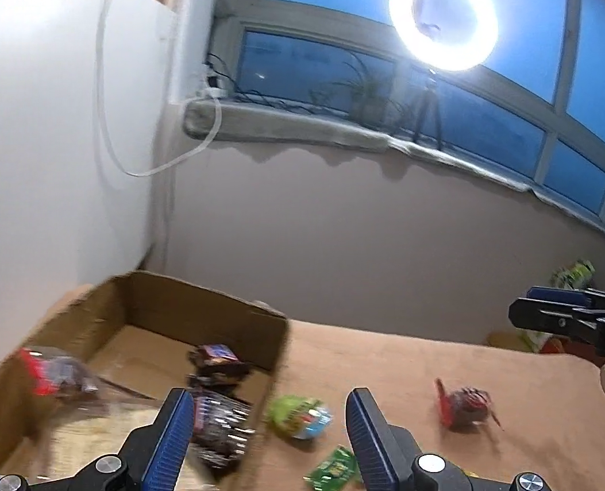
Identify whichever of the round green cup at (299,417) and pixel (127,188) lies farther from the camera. Pixel (127,188) lies farther out.
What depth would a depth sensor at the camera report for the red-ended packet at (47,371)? The camera is 0.166 metres from the red-ended packet at (47,371).
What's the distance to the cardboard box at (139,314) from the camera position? Roughly 0.309 metres from the viewpoint.
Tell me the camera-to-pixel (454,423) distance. Depth: 0.278 metres.
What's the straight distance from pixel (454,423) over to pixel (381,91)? That's roughly 1.227 metres.
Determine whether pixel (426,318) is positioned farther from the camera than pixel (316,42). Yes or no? No
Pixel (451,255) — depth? Somewhere near 0.830 metres.
